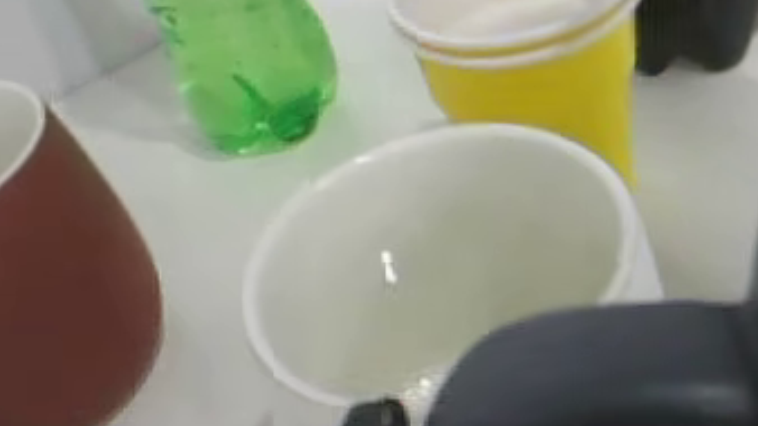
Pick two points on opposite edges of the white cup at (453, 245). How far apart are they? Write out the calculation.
Physical size: about 8.0 cm
Edges: (252, 347), (609, 167)
Size in the image = sqrt((609 - 252)^2 + (347 - 167)^2) = 400 px
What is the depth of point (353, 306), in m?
0.24
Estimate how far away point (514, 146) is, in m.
0.24
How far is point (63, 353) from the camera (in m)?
0.30
